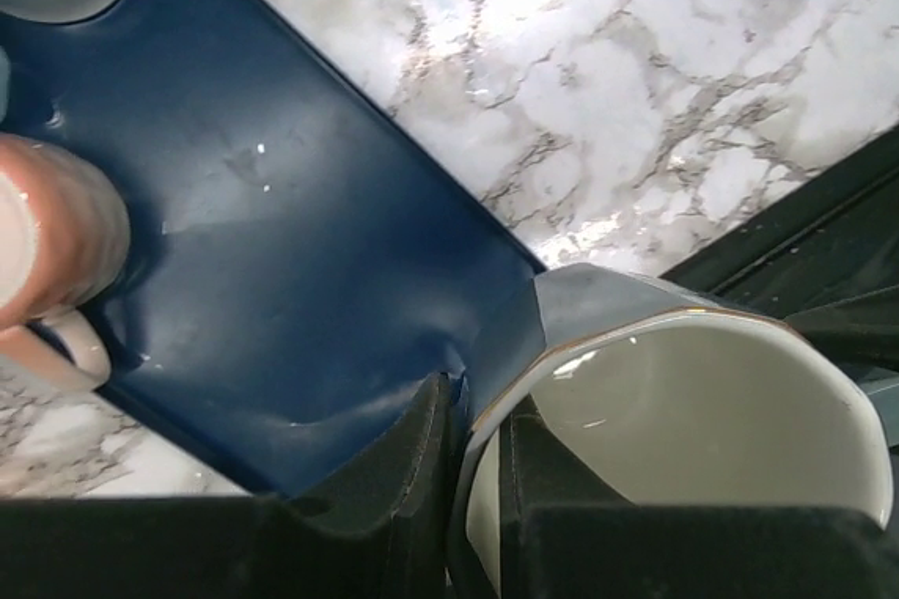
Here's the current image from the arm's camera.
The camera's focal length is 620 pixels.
Does the mug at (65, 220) appear somewhere other than right of the photo's centre?
(A) yes
(B) no
A
Which of the gripper's sides, right or left, faces away from the mug from the wrist camera's view?
(A) right
(B) left
A
